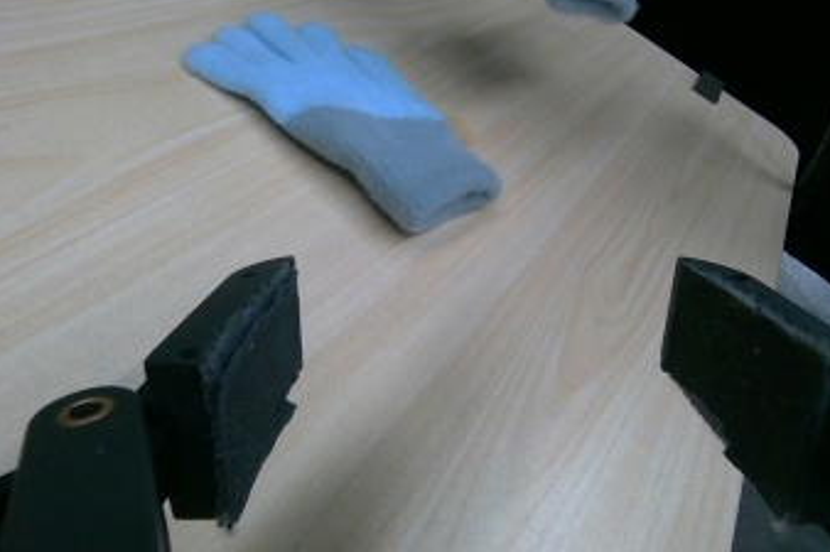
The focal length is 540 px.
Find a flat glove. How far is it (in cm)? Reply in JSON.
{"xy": [340, 111], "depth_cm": 20.7}
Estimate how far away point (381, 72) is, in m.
0.244
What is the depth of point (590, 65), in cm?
35.6
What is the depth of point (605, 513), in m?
0.157
